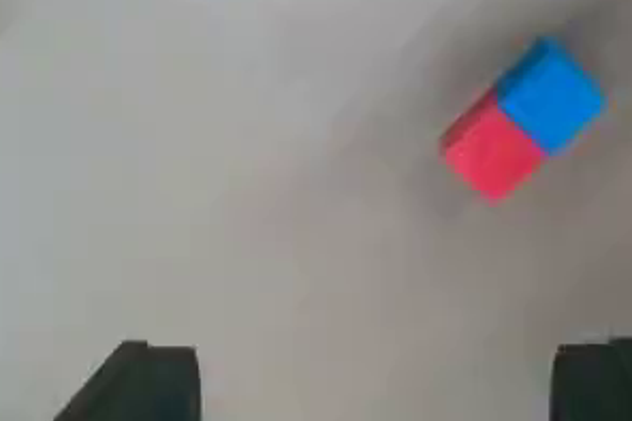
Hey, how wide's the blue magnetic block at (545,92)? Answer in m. 0.042 m.
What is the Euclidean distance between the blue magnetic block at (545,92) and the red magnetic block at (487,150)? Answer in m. 0.037 m.
